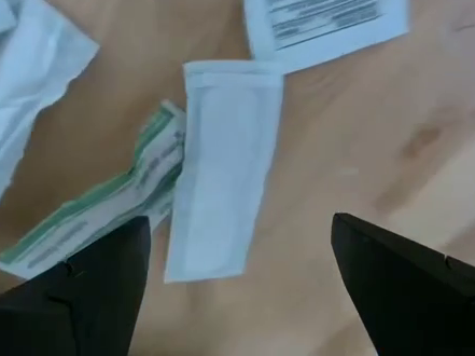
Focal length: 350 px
Q: If this image were mirrored top-to-bottom, would the green-printed strip at pixel (97, 210) then be to the left or right of the long pale wrapped strip at pixel (220, 185)?
A: Left.
Q: If you packed items into a bag while scanning the picture left to right, would the green-printed strip at pixel (97, 210) go in after the long pale wrapped strip at pixel (220, 185)?
A: No.
